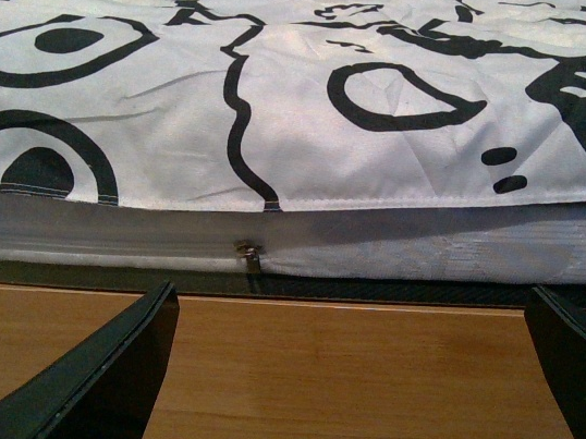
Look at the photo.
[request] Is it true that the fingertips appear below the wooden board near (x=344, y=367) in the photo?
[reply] no
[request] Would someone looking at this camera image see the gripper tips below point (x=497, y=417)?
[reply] no
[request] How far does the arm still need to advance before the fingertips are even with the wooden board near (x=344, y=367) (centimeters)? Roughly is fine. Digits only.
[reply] 10
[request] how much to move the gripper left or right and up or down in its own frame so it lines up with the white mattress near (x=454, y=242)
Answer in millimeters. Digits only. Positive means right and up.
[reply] 64, -55
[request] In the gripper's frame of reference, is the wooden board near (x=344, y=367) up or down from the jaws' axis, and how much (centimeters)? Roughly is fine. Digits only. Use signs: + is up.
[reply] -14
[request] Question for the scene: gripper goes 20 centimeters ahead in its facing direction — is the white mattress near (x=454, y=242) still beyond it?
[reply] no
